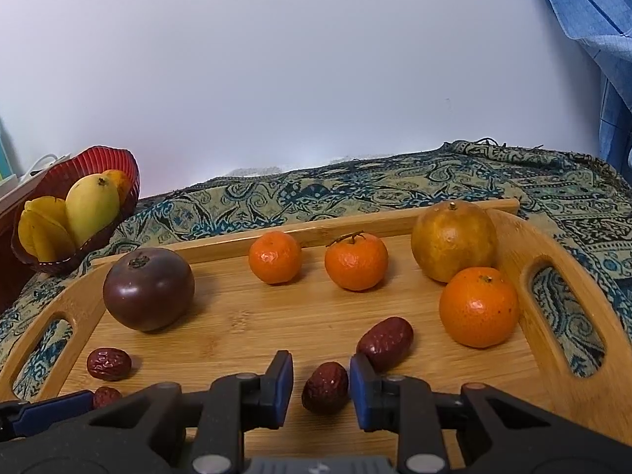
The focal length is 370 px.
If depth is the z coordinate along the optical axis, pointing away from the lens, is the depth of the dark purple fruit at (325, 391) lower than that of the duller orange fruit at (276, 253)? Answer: Yes
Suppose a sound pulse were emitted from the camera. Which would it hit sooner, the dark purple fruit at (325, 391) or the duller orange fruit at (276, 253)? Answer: The dark purple fruit
